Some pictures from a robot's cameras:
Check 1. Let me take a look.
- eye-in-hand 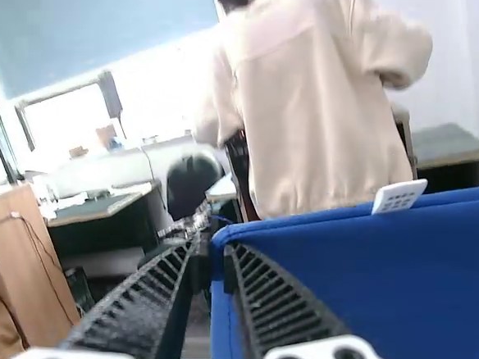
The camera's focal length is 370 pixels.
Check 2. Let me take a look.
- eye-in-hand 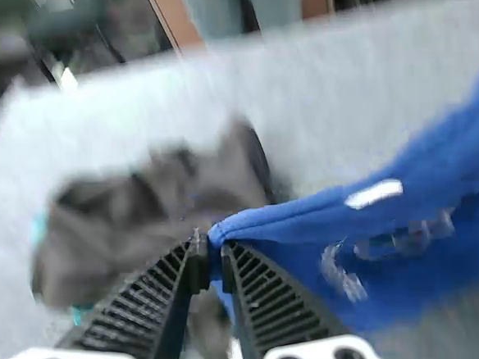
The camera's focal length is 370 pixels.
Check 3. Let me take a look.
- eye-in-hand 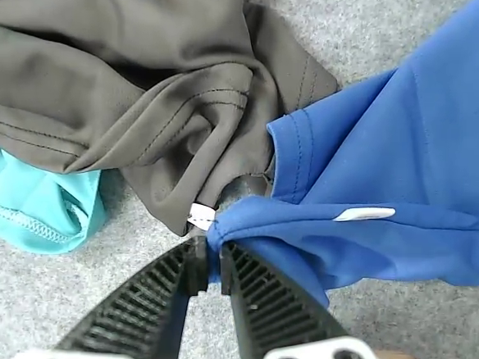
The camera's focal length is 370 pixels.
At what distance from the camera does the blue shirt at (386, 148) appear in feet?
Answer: 0.5
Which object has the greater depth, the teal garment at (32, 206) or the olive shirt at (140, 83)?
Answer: teal garment
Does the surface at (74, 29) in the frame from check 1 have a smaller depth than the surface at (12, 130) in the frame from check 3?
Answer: no
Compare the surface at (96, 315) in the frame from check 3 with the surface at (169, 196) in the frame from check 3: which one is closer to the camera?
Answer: surface at (96, 315) in the frame from check 3
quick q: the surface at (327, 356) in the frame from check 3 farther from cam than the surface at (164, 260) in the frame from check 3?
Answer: no
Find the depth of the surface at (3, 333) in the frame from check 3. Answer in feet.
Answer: 0.8
